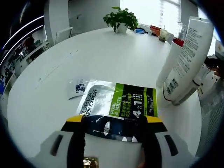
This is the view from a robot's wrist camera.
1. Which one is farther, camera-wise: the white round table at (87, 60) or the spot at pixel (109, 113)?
The white round table at (87, 60) is further away.
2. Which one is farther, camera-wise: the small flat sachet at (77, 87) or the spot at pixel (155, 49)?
The spot at pixel (155, 49) is further away.
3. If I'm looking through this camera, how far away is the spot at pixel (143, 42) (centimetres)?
46.0 centimetres or so.
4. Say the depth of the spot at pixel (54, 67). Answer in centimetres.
Its depth is about 23.5 centimetres.
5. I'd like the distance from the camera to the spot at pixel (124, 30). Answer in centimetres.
Roughly 65.2 centimetres.
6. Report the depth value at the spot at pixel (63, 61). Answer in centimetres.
The spot at pixel (63, 61) sits about 25.7 centimetres away.
